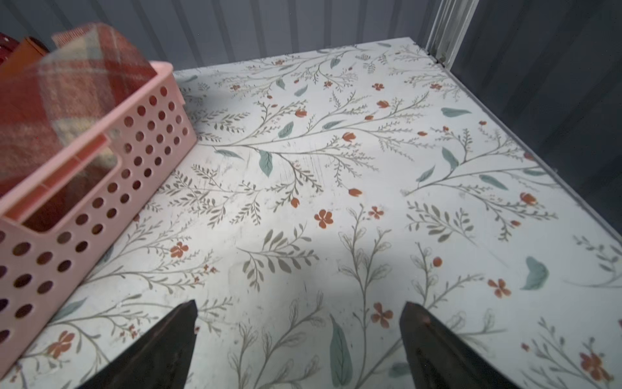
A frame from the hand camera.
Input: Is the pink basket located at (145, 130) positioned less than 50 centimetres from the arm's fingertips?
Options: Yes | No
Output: Yes
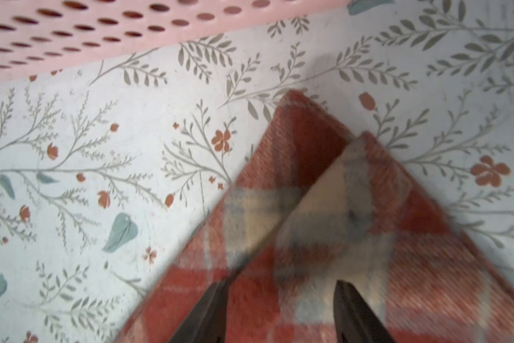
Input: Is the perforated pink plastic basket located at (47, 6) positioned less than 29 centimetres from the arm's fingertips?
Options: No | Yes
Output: Yes
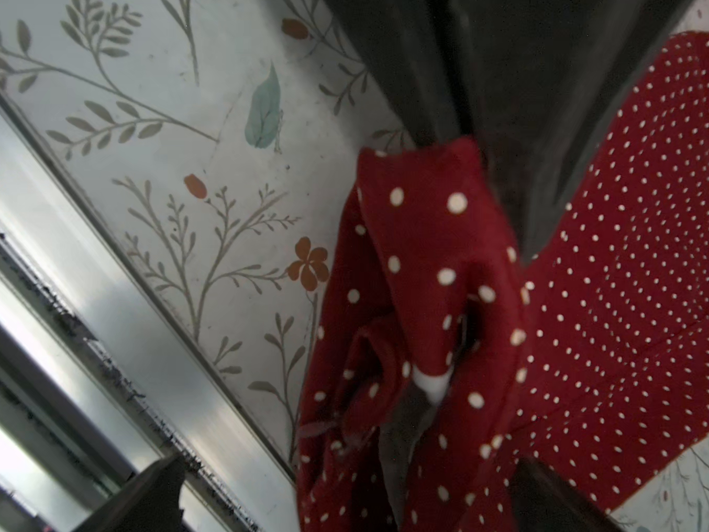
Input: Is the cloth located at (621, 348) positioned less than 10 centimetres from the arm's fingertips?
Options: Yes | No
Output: No
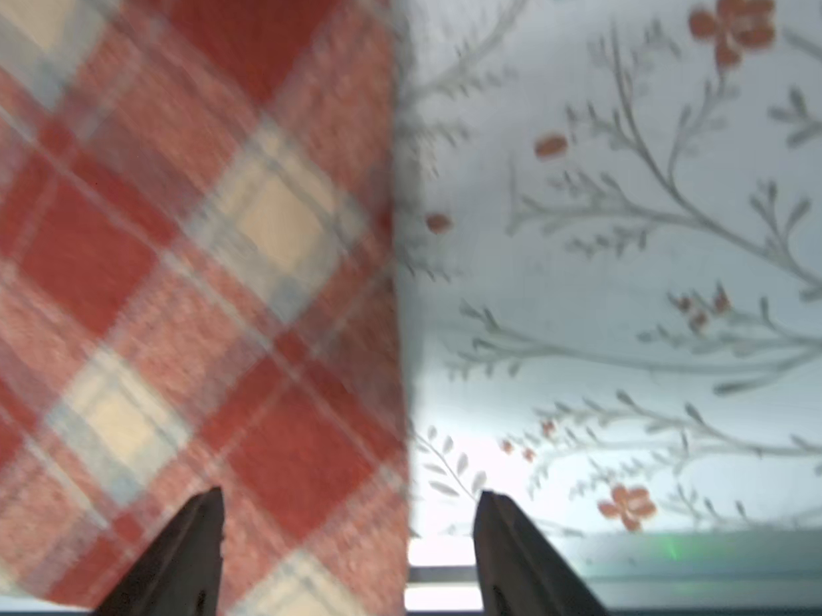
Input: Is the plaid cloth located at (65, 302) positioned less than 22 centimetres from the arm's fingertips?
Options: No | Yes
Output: Yes
